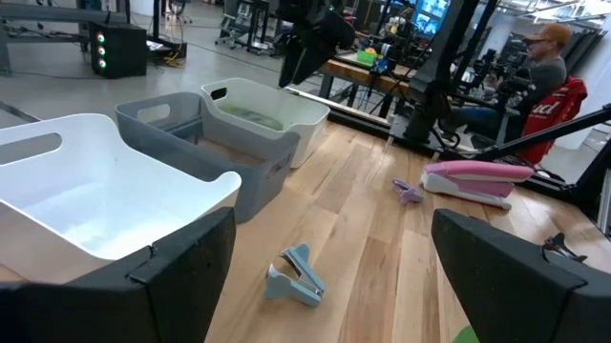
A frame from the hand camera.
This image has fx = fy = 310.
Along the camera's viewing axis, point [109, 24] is 3.1 m out.
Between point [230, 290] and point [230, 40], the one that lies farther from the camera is point [230, 40].
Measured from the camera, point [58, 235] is 0.2 m away.
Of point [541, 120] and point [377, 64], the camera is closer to point [377, 64].
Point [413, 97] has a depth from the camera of 0.7 m.
